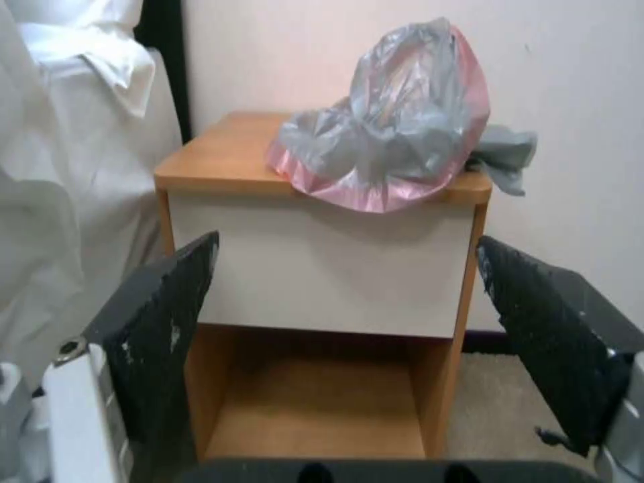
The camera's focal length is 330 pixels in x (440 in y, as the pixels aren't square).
distance from camera to the spot at pixel x=478, y=227: 37.1 centimetres
distance from camera to the spot at pixel x=606, y=110: 61.5 centimetres
distance from camera to the spot at pixel x=508, y=416: 68.7 centimetres
